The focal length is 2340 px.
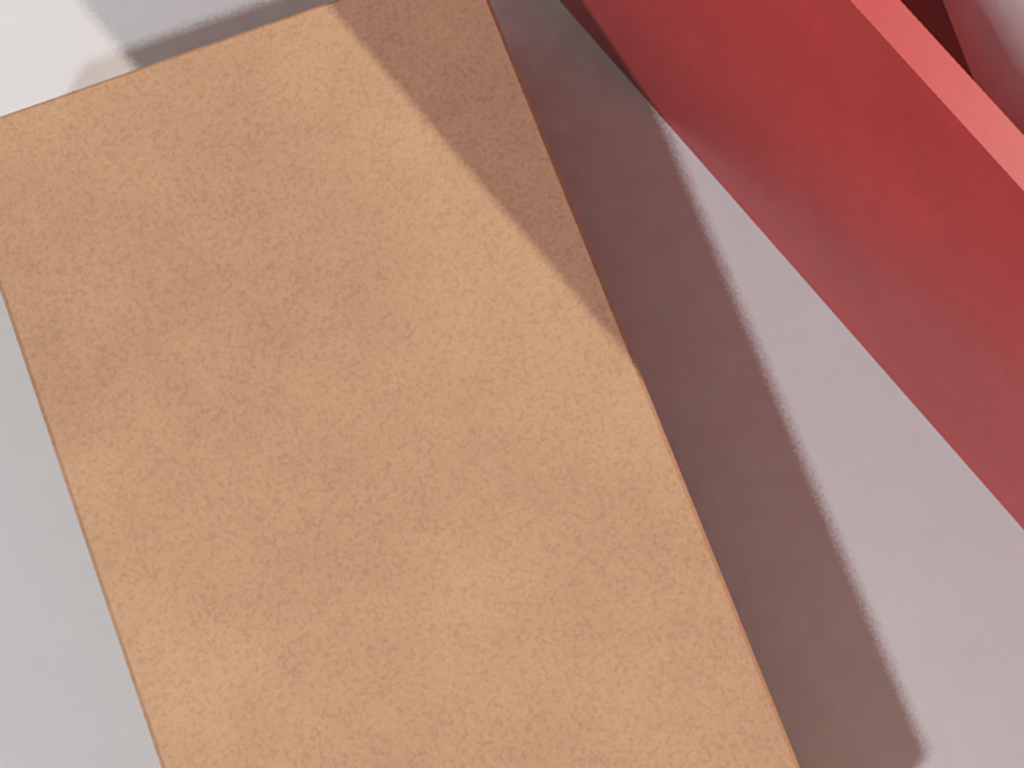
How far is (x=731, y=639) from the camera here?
0.42 metres

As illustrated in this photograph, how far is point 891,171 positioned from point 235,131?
4.87 inches

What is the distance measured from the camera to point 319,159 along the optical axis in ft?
1.44

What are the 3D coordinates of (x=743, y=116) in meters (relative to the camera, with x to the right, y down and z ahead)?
(0.044, -0.051, 0.446)

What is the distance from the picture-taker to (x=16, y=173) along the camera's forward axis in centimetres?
43.7

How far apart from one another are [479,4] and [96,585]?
13.7 cm

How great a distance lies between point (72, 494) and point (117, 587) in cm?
1.9

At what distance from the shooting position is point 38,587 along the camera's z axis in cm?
46.5

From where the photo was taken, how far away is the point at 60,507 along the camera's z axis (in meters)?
0.47

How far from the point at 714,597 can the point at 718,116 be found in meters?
0.10

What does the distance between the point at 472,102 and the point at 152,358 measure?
0.08 m

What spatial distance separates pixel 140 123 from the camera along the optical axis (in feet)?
1.44

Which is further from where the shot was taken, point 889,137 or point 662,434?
point 662,434

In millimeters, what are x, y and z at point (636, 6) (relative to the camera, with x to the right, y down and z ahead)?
(24, -74, 456)

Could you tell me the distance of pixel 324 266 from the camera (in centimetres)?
43.3

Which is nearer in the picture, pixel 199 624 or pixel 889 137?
pixel 889 137

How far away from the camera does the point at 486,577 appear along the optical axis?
0.42 metres

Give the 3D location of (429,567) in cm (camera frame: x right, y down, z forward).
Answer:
(-1.5, 3.3, 41.9)

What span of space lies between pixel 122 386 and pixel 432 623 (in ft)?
0.23

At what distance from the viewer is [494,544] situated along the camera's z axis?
420mm
